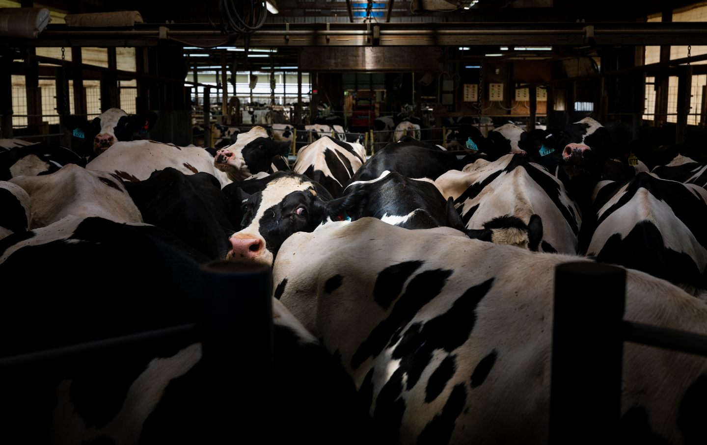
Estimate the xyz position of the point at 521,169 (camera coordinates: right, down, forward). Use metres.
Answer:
(1.36, -0.43, 5.22)

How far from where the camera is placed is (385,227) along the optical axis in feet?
10.6

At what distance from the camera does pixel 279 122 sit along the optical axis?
24812mm

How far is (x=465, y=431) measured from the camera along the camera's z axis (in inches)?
79.2

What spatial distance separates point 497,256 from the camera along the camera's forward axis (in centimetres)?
254

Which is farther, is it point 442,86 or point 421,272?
point 442,86

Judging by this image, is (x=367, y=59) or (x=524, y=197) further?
(x=367, y=59)

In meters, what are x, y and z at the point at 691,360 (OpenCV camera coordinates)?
(0.90, 0.37, 1.71)

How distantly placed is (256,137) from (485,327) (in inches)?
282

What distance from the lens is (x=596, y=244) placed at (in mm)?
4375

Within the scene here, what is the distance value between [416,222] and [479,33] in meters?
4.54

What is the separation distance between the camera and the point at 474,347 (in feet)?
7.18

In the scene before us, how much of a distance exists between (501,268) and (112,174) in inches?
163

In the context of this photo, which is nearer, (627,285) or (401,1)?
(627,285)

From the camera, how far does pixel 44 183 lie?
477cm

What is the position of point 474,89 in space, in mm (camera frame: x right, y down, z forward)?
(3059, -3376, 16297)

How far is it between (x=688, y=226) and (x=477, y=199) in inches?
62.1

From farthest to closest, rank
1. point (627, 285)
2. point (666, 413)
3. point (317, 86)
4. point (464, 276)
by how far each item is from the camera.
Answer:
point (317, 86) → point (464, 276) → point (627, 285) → point (666, 413)

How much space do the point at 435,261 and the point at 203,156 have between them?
19.9 feet

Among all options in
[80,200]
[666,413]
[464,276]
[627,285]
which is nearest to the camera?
[666,413]

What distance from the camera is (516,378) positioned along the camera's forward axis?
6.43 ft

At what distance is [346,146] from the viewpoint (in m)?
9.89

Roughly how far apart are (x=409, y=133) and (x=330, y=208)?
1464 cm
